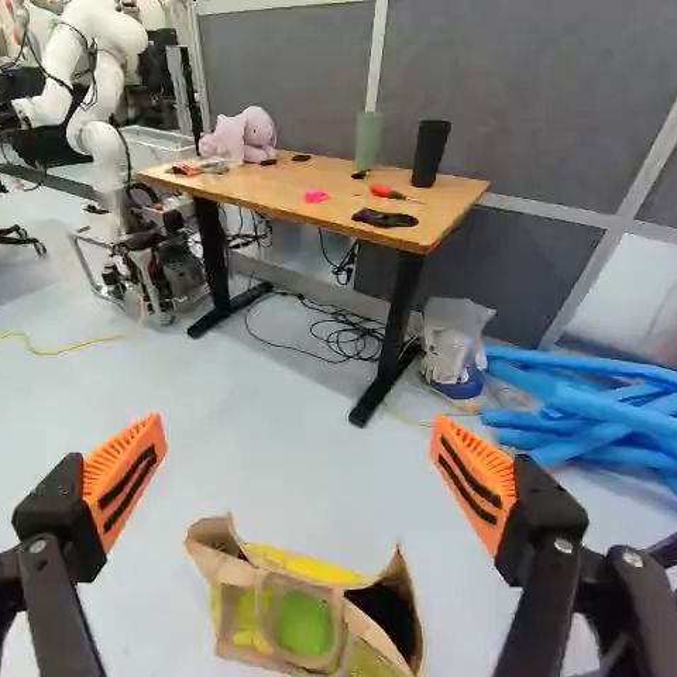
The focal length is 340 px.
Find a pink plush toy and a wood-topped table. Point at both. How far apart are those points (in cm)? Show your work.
Pink plush toy: at (243, 137), depth ≈ 112.0 cm
Wood-topped table: at (271, 198), depth ≈ 95.1 cm
Difference in the image plane ≈ 30.1 cm
Depth difference = 112.0 - 95.1 = 16.9 cm
Distance = √(difference in the image plane² + depth difference²) = √(30.1² + 16.9²) = 34.5 cm
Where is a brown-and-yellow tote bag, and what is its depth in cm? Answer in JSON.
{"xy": [305, 626], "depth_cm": 66.9}
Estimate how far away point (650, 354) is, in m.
1.158
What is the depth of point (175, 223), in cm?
138.3
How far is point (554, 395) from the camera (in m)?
0.924
